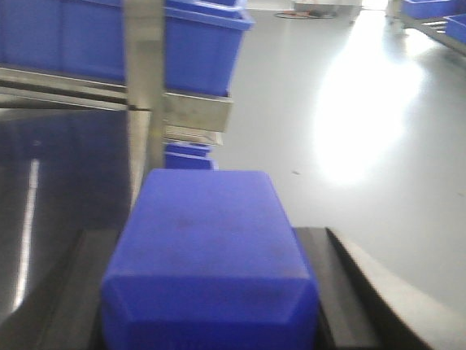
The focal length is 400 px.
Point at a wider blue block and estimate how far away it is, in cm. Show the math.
Location: (208, 275)
Edges: (110, 262), (307, 262)
Span in the image = 307 - 110 = 197 px
Real span ≈ 3.8 cm
Depth = focal length × real span / span in the image = 400 × 3.8 / 197 = 7.7 cm
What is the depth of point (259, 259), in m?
0.078
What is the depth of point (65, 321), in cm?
7.7
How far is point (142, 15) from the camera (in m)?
0.619
